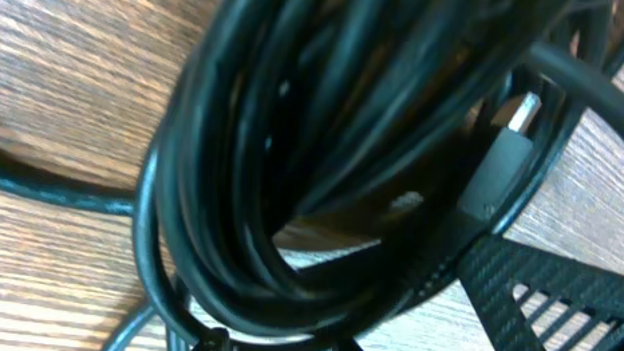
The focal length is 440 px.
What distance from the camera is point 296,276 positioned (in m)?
0.101

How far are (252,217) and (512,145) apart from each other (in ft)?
0.218

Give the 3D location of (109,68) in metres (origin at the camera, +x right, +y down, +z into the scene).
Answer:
(-0.039, -0.021, 0.083)

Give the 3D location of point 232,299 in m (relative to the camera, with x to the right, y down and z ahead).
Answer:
(-0.017, 0.027, 0.091)

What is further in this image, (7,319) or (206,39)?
(7,319)

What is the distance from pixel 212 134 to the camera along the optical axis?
0.245 ft

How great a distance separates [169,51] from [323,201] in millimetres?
43

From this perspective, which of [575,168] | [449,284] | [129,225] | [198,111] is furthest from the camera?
[575,168]

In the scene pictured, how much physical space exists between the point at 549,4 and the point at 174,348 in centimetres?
12.1

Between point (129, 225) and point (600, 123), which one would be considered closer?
point (129, 225)

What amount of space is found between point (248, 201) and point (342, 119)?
0.023m

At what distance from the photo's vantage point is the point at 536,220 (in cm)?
16.0

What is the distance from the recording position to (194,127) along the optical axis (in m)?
0.073

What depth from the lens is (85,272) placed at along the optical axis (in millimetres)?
104

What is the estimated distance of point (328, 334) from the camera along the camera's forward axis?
4.41 inches

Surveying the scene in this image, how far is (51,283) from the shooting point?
102mm

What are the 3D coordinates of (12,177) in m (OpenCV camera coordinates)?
(-0.061, 0.000, 0.085)

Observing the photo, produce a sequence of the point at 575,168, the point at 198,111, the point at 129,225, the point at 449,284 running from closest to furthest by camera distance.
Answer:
the point at 198,111
the point at 129,225
the point at 449,284
the point at 575,168

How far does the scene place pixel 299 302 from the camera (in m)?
0.102

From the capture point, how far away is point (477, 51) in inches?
3.33

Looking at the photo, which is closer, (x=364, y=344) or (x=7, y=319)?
(x=7, y=319)

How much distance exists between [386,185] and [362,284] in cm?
2.8

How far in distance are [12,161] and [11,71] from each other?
0.019 meters
